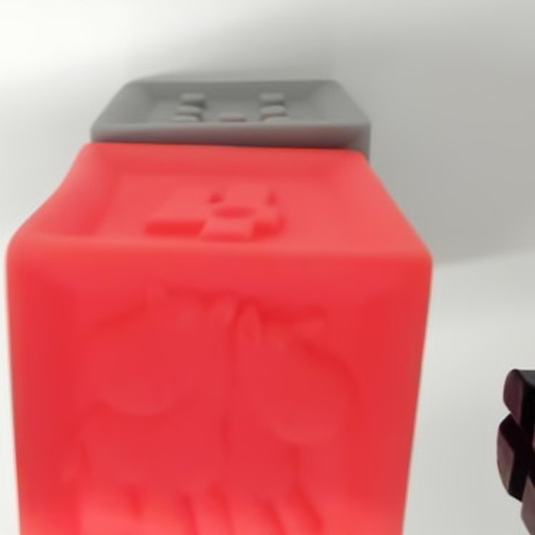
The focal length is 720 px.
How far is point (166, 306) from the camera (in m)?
0.092
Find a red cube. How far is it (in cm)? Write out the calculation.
Pixel: (219, 302)
Edges: (10, 339), (422, 339)
Size in pixels = 422 - 10 = 412 px
True size ≈ 5.3 cm
Depth = focal length × true size / size in pixels = 720 × 5.3 / 412 = 9.3 cm
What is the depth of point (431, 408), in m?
0.216
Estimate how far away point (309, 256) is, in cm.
9.1
